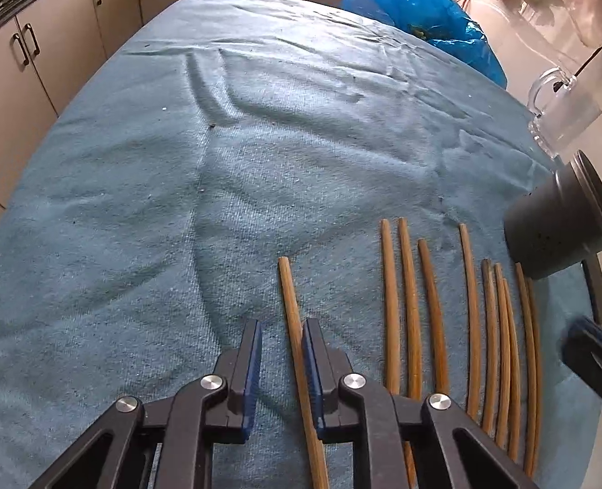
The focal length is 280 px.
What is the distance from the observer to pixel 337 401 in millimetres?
70

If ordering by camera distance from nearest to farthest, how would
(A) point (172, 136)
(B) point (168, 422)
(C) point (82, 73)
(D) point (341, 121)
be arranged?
(B) point (168, 422), (A) point (172, 136), (D) point (341, 121), (C) point (82, 73)

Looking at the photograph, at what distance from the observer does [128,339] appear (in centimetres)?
10.9

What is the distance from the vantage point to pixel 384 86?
0.24 m

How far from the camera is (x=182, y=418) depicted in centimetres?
5.9

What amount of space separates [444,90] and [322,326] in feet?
1.04

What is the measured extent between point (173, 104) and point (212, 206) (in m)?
0.10

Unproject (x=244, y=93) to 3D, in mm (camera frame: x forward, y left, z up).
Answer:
(188, 41, 115)

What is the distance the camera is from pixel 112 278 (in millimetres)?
117

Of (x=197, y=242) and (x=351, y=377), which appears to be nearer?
(x=351, y=377)

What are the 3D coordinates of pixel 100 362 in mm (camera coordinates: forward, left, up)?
(100, 96, -56)

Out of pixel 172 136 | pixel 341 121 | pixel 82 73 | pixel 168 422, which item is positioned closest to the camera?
pixel 168 422

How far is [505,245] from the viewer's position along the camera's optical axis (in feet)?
0.64

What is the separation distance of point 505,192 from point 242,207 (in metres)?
0.25

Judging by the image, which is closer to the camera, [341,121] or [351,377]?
[351,377]

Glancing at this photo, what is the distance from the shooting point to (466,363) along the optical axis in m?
0.15

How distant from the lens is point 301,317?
13.4 cm

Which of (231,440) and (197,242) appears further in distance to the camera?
(197,242)

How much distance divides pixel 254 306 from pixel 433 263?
11.6 centimetres

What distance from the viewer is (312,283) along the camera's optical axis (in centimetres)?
14.3

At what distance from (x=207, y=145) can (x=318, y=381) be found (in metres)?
0.15

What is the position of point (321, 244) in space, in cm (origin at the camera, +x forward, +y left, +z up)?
(15.2, -1.1, 0.0)

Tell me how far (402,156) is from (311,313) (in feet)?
0.46
